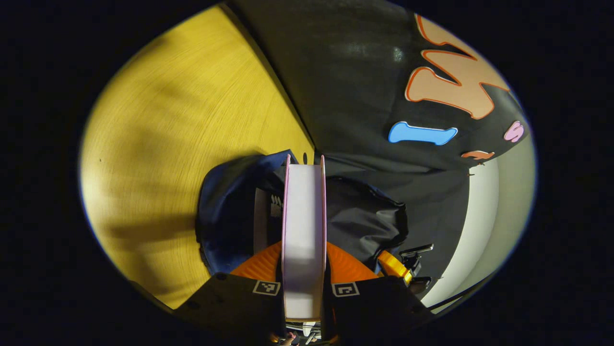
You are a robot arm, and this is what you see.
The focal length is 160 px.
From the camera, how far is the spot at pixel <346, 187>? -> 31.2 cm, roughly.
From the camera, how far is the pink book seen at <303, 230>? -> 11.1 cm, roughly.
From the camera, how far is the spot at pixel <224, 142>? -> 19.6 cm, roughly.
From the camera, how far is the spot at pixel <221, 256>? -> 15.1 cm, roughly.
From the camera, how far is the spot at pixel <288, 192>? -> 12.6 cm, roughly.
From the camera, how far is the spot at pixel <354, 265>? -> 8.9 cm, roughly.
